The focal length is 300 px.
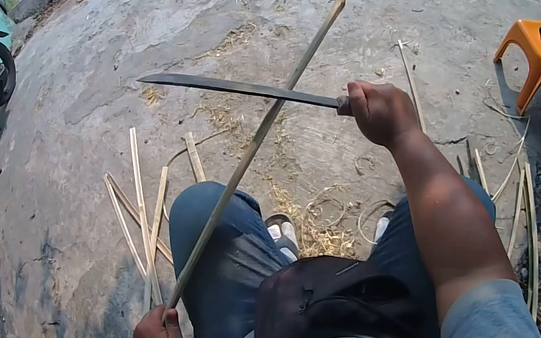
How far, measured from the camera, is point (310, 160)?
0.888m

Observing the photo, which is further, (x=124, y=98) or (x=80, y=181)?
(x=124, y=98)

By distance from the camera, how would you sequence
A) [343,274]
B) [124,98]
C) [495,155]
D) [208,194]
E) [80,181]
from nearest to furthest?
[343,274] → [208,194] → [495,155] → [80,181] → [124,98]

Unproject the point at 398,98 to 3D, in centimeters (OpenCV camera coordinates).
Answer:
(18.3, -10.1, 40.1)

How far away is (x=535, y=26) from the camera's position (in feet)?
2.177

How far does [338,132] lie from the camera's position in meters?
0.902

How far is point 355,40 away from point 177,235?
92.5cm

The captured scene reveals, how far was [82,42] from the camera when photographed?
1.360 meters

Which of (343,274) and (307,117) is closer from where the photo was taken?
(343,274)

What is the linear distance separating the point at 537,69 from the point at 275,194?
95.8 cm

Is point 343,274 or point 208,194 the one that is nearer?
point 343,274

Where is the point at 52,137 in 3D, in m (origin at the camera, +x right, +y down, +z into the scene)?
(-0.980, -0.132, 1.092)

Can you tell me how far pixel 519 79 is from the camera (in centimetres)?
81.7

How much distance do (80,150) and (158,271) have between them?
1.990 feet

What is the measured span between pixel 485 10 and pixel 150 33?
1.556m

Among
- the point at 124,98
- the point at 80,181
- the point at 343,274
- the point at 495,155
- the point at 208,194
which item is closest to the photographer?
the point at 343,274

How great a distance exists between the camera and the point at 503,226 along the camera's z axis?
0.689 metres

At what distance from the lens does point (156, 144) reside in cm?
99.5

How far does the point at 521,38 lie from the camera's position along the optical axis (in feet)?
2.270

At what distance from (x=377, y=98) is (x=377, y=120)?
0.101ft

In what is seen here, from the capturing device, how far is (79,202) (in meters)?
0.952

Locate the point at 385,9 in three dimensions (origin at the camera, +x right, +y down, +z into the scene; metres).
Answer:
(0.463, -0.656, 1.055)

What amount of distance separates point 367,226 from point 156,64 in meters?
1.015
